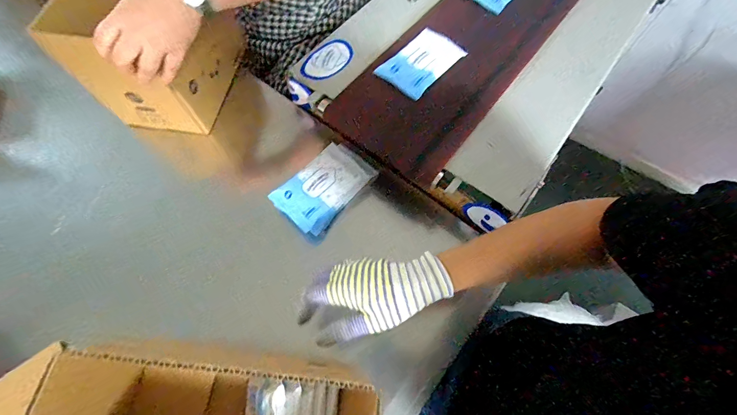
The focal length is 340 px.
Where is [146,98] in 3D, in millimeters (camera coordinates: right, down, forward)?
(-369, -182, 558)

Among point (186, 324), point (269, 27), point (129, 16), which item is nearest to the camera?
point (129, 16)

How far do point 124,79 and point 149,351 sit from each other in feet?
1.68

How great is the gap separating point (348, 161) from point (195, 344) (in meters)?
0.54

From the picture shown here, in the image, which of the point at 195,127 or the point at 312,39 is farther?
the point at 312,39

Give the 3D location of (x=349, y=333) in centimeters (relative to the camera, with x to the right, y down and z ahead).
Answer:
(-1.9, 12.8, 34.2)

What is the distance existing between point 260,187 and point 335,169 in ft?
1.26

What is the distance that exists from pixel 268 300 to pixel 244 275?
0.278ft

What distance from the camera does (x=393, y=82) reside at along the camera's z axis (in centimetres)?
55.1

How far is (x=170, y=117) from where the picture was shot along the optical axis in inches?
23.14

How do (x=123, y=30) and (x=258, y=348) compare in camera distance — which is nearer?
(x=123, y=30)

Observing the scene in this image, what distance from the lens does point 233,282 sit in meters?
0.81

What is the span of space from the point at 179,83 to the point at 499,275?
0.58m

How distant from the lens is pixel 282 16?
797 mm

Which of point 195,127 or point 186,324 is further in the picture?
point 186,324

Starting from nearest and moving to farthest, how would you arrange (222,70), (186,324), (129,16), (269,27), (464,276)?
(129,16) < (464,276) < (222,70) < (186,324) < (269,27)

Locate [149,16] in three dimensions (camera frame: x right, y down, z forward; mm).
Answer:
(-276, -242, 422)

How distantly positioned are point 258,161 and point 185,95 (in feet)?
0.98

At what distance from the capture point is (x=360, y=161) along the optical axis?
0.58 meters

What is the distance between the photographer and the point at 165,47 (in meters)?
0.44

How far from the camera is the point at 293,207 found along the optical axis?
505 mm

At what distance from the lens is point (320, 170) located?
52.6 cm

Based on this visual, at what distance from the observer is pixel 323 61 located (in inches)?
23.14
